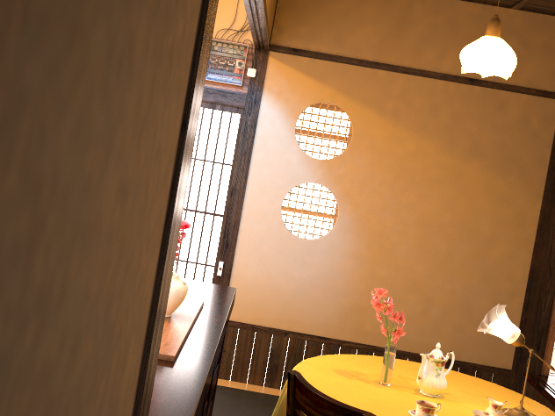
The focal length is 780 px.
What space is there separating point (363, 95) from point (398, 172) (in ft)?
2.03

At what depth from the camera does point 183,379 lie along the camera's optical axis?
2422 mm

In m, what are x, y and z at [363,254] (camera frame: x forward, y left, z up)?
(5.74, -0.63, -0.34)

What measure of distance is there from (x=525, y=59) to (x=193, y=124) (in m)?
4.39

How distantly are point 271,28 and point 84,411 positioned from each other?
15.3 feet

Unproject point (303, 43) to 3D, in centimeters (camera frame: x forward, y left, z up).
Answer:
(564, -19, 120)

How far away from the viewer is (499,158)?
5.69 metres

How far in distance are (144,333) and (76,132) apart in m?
0.93

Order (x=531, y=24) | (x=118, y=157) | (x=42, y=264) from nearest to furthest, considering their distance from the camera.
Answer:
(x=42, y=264)
(x=118, y=157)
(x=531, y=24)

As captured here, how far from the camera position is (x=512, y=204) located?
225 inches

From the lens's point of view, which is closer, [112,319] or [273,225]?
[112,319]

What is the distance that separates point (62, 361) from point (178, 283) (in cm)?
210

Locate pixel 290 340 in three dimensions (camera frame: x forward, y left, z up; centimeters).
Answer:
(578, -9, -98)

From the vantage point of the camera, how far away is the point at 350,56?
5.65 m

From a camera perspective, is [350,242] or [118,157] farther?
[350,242]

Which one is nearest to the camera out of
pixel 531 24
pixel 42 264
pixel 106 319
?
pixel 42 264

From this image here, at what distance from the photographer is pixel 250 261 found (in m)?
5.75

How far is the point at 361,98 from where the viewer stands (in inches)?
223

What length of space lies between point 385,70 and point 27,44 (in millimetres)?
5159

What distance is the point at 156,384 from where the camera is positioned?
233cm

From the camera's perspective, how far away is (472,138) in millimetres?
5681

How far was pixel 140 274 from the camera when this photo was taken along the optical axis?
1.53 m

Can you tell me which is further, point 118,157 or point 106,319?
point 106,319
